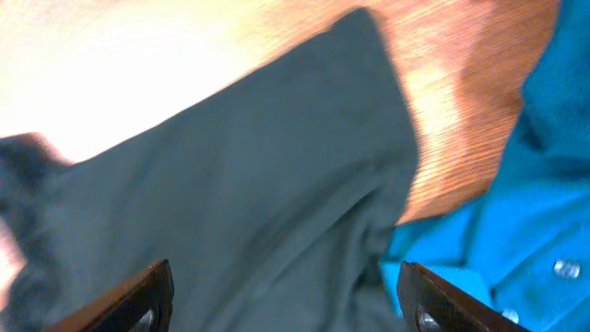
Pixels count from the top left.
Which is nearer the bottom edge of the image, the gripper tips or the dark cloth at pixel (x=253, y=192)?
The gripper tips

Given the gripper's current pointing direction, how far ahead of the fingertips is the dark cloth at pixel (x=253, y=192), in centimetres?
17.8 centimetres

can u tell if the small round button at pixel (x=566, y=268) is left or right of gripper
Right

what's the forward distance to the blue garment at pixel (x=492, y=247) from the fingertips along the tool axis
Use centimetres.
9.0 centimetres

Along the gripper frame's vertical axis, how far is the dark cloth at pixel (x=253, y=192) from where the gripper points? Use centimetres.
Down: 7.1 centimetres

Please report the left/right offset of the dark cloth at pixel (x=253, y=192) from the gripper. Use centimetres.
Left: 3.8 centimetres

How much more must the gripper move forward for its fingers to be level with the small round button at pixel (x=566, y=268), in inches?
2.7 inches

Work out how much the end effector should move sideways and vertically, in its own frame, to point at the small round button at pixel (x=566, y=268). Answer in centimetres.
Right: 16.9 centimetres / down: 6.3 centimetres

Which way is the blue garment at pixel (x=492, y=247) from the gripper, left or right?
Right

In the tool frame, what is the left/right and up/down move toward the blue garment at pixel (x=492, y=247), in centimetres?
Right: 13.7 centimetres / down: 6.4 centimetres

